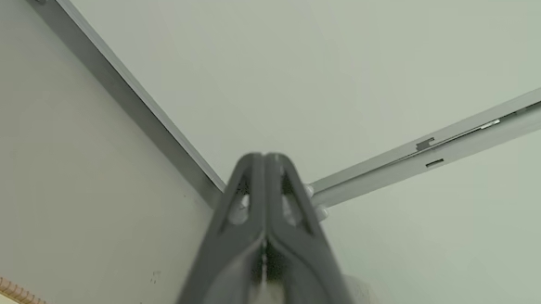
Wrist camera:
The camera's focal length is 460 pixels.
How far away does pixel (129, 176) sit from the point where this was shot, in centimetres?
83.8 centimetres.
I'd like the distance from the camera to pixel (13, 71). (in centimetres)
69.4 centimetres.
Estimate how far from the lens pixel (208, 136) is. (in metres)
0.908 metres.
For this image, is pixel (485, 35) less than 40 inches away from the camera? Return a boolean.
True
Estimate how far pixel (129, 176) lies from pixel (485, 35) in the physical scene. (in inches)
26.1 inches.
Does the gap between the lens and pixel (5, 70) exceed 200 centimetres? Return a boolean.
False
